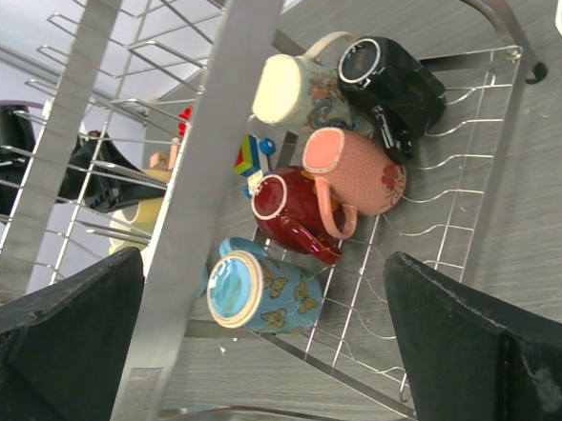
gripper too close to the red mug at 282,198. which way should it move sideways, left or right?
Left.
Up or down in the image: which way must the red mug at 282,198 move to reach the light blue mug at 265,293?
Down.
